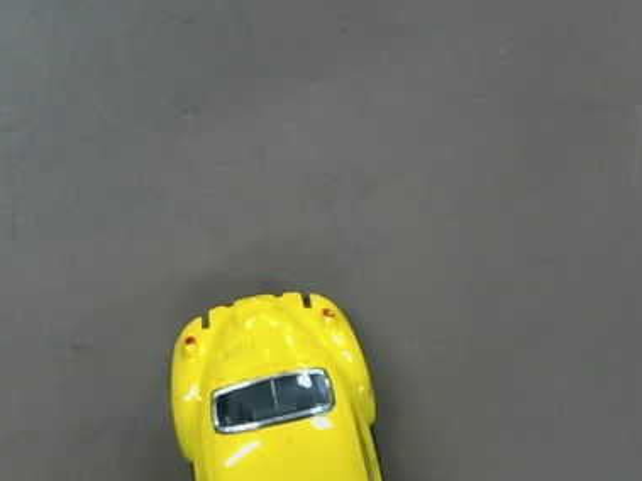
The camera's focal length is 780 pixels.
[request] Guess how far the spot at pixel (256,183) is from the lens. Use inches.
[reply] 7.8 inches or so.
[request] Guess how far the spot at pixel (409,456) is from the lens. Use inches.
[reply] 7.9 inches or so.
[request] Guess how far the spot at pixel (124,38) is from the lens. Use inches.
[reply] 7.7 inches or so.
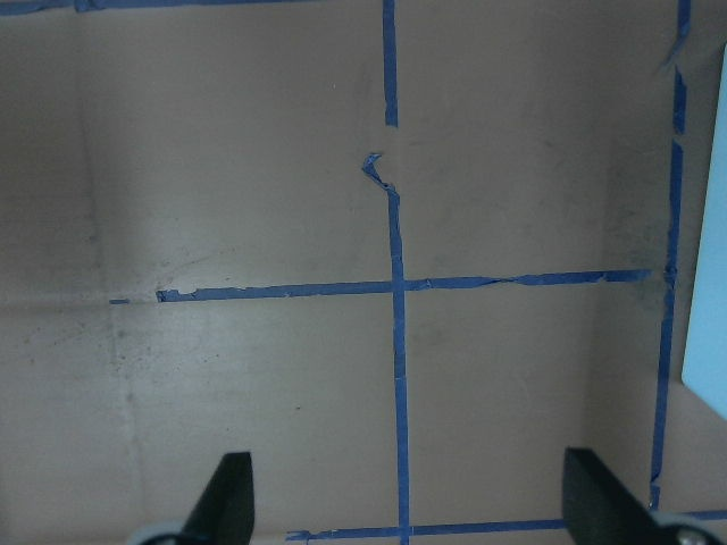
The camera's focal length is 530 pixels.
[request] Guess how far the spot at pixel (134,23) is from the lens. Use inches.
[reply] 16.3 inches or so.
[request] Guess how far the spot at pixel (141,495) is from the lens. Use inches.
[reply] 19.4 inches or so.
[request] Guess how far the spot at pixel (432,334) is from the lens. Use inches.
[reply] 18.3 inches or so.
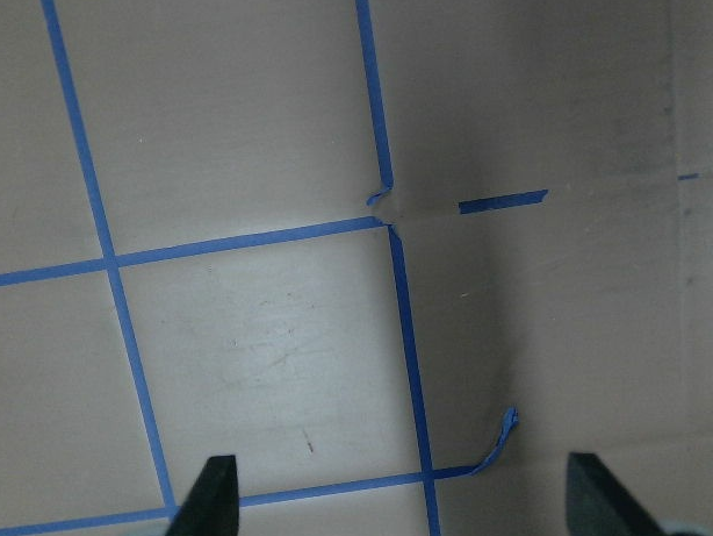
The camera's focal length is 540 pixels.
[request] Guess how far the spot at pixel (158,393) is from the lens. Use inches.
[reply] 19.1 inches or so.
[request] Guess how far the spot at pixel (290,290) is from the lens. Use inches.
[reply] 18.3 inches or so.
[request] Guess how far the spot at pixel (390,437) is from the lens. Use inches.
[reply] 19.4 inches or so.
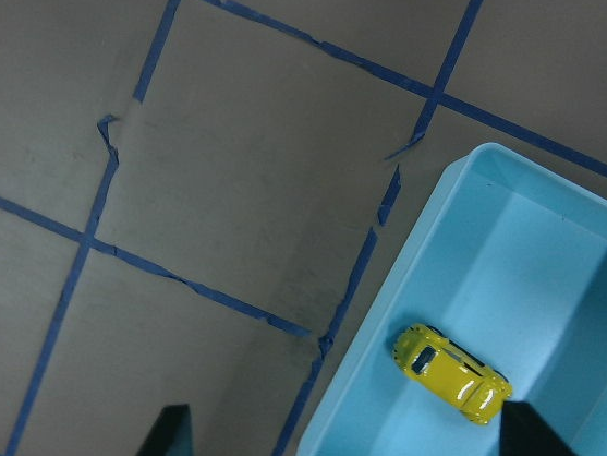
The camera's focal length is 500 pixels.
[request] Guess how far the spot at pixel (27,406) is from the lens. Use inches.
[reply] 19.2 inches or so.
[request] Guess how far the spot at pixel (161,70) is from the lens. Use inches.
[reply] 17.3 inches or so.
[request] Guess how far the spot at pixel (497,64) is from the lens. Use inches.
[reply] 16.5 inches or so.
